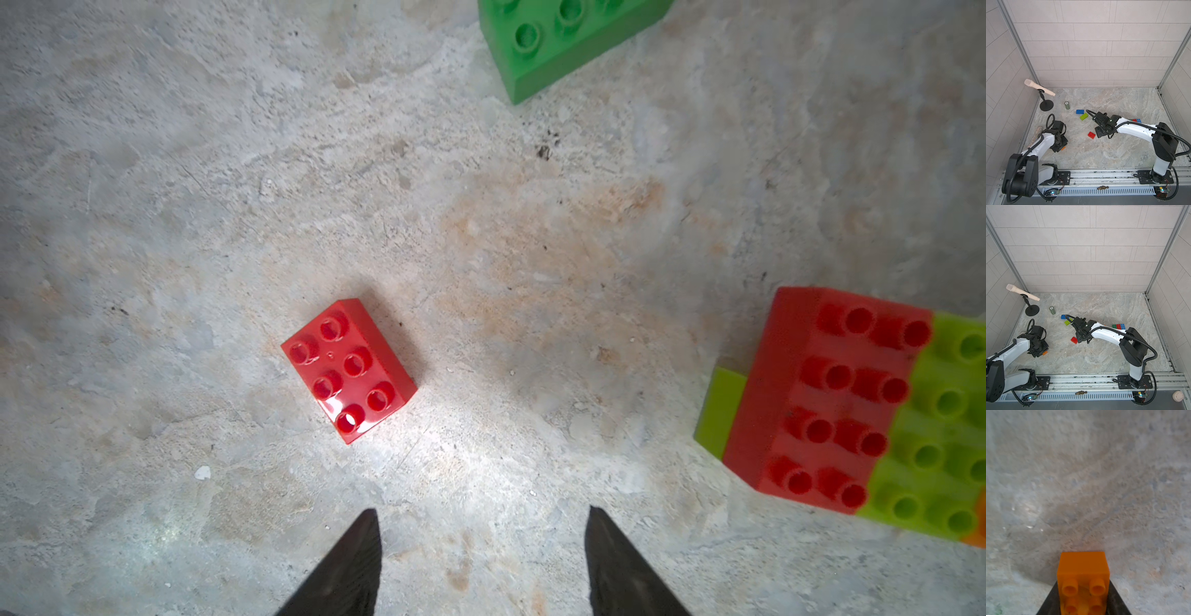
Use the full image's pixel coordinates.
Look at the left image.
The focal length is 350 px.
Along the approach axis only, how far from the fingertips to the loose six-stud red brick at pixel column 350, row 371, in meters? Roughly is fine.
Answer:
0.05 m
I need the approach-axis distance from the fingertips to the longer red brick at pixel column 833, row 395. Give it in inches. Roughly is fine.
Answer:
1 in
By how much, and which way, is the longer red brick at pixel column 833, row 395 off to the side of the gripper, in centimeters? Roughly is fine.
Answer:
Right: 11 cm
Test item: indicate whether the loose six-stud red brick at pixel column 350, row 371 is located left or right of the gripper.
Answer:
Left
